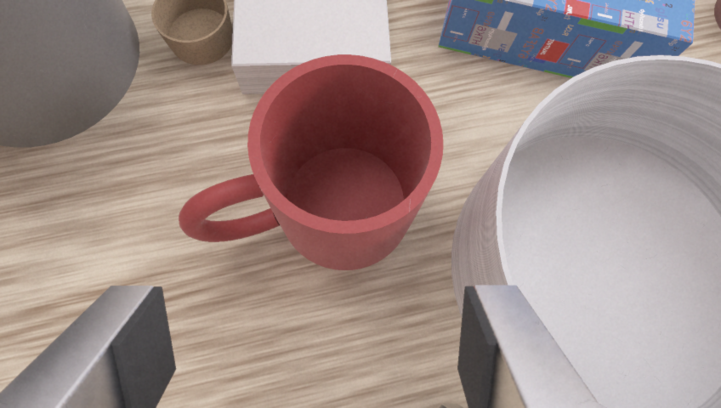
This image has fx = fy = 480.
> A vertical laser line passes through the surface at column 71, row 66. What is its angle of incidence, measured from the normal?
87 deg
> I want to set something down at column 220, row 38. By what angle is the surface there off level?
86 deg
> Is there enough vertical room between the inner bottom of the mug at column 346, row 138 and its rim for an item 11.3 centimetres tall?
nope
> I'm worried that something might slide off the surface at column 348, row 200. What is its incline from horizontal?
0 deg
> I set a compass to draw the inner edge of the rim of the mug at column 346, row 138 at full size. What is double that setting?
6.5 centimetres
